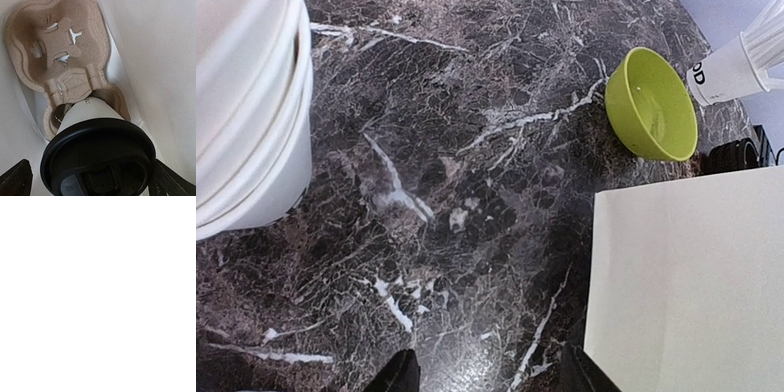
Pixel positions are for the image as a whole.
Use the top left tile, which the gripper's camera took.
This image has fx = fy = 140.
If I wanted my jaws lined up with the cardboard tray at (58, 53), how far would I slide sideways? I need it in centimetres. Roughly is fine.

left 5

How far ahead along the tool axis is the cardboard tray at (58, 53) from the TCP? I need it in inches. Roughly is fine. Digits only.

5

